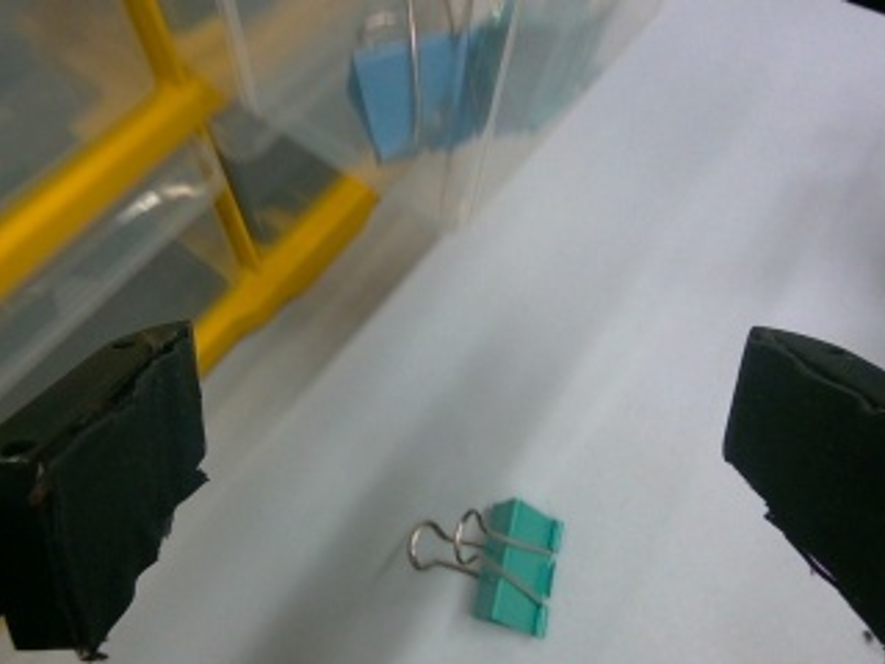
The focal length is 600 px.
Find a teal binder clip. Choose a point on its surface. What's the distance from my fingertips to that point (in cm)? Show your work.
Where the fingertips would meet: pixel (460, 372), depth ≈ 11.4 cm
Teal binder clip: pixel (513, 565), depth ≈ 20.9 cm
Forward = object depth - fingertip depth = 20.9 - 11.4 = 9.5 cm
Right of the fingertips ≈ 2.6 cm
Down from the fingertips ≈ 7.4 cm
Distance = √(forward² + right² + down²) = √(9.5² + 2.6² + 7.4²) = 12.3 cm
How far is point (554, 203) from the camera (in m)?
0.300
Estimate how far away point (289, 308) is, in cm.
27.2
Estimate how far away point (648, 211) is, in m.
0.298
